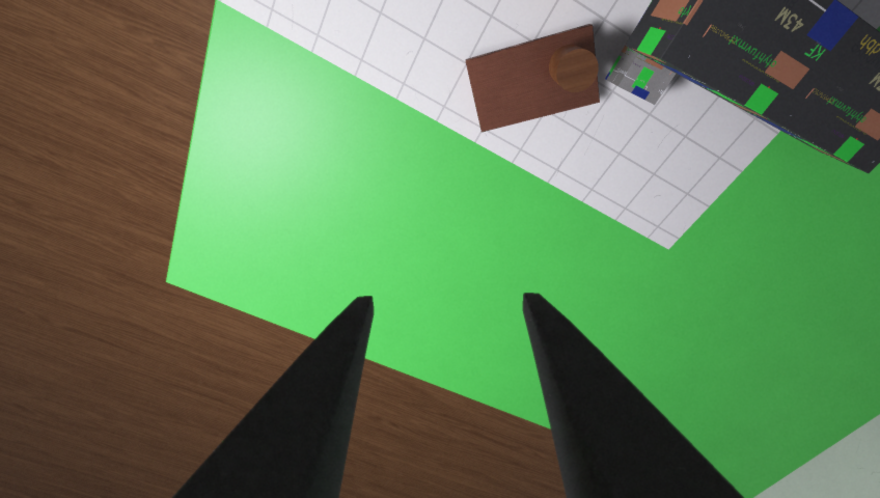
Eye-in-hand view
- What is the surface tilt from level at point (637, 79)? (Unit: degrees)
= 0
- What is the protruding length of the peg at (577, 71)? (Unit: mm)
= 35
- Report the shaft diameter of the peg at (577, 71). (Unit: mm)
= 30
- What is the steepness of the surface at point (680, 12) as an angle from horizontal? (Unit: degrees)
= 78
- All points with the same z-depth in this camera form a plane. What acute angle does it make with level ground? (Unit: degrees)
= 30
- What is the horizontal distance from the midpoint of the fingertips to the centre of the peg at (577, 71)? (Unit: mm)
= 91
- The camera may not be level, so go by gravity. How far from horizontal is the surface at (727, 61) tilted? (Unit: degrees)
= 12
